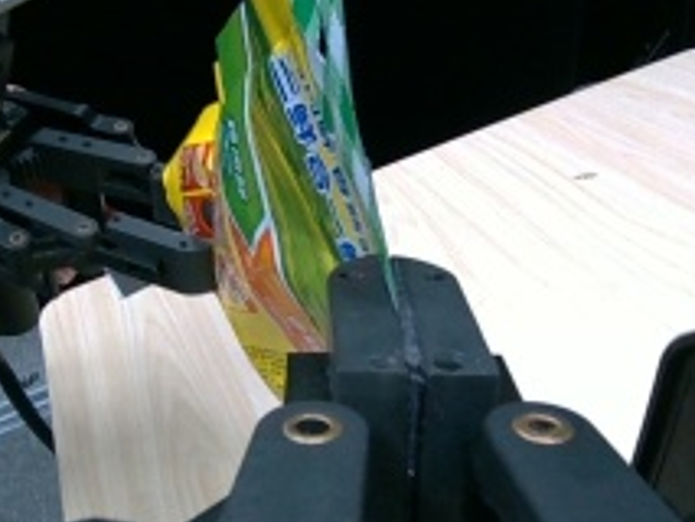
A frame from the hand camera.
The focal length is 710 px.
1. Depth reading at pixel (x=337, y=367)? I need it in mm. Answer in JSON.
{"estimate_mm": 81}
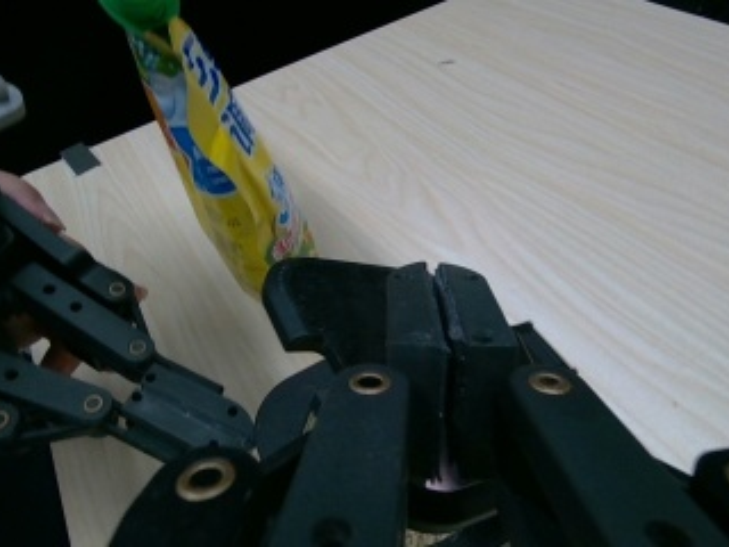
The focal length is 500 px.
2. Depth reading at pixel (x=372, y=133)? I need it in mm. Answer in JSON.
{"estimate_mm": 390}
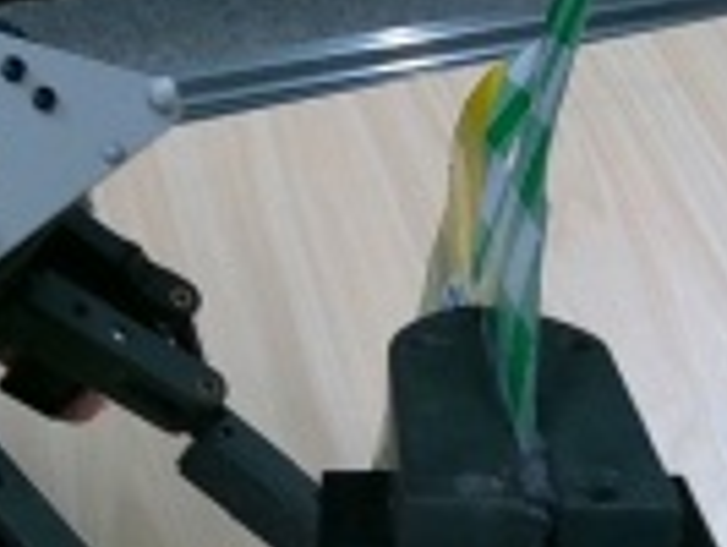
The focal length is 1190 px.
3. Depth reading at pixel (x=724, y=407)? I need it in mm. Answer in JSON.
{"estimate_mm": 389}
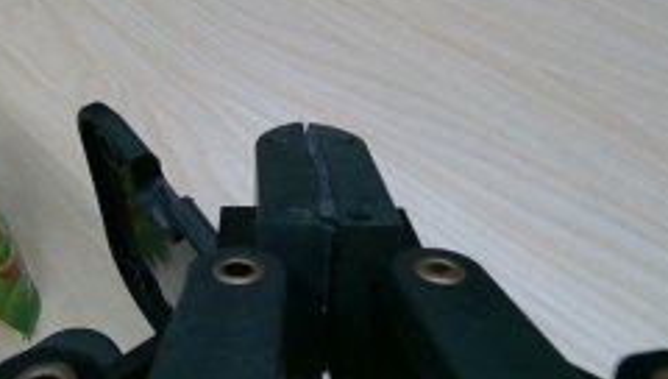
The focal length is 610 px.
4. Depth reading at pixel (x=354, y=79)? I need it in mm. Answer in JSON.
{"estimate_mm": 350}
